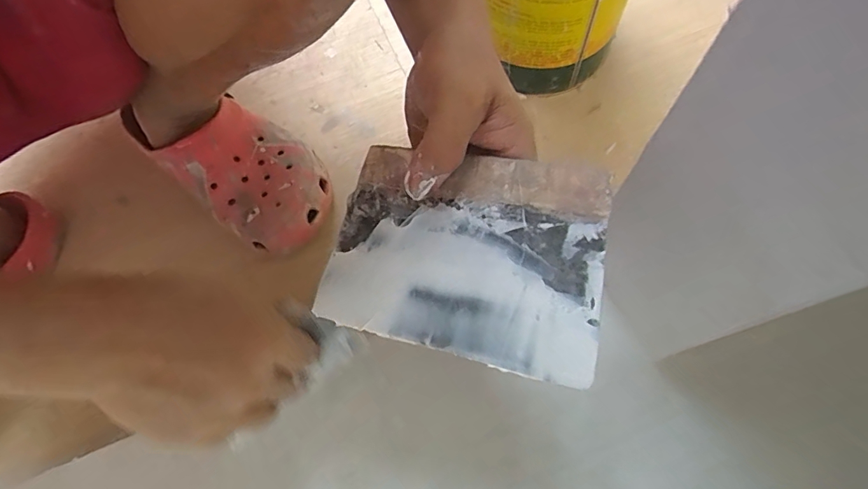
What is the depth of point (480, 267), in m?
0.23
